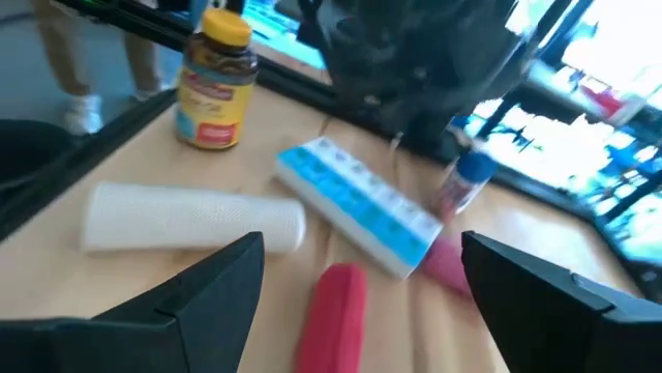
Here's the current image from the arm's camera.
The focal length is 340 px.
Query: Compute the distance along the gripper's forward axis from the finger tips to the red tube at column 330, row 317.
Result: 3.8 inches.
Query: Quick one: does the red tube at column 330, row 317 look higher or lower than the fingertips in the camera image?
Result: Lower.
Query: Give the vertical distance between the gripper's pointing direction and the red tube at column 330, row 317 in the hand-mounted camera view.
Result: 4.6 inches down.
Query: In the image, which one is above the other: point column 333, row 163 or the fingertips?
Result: Point column 333, row 163.
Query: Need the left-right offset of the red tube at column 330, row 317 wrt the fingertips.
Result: 0.6 inches to the left.
